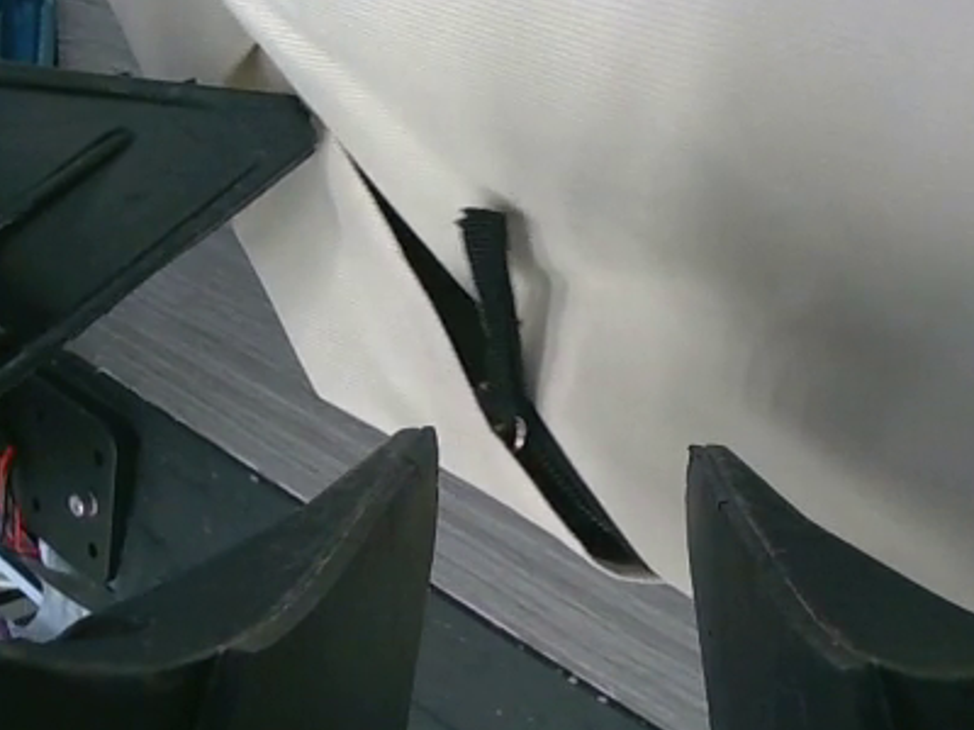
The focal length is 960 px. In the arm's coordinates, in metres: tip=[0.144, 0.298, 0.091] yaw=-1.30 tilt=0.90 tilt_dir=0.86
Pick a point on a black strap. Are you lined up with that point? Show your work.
Black strap: at (500, 349)
Going straight down, the gripper lands at: (660, 422)
Gap right in the image ≈ -0.032 m
Gap up in the image ≈ 0.012 m
Image right, in the arm's axes = (cos(yaw), sin(yaw)) = (cos(-1.30), sin(-1.30)) = (0.267, -0.964)
Image up, in the arm's axes = (-sin(yaw), cos(yaw)) = (0.964, 0.267)
Move = gap right × image right + gap up × image up = -0.032 × (0.267, -0.964) + 0.012 × (0.964, 0.267) = (0.003, 0.034) m
New position = tip + move = (0.144, 0.298) + (0.003, 0.034) = (0.147, 0.332) m
Distance to move = √(0.003² + 0.034²) = 0.034 m
Lined up (within 0.02 m)? 0.034 ≥ 0.02, so no
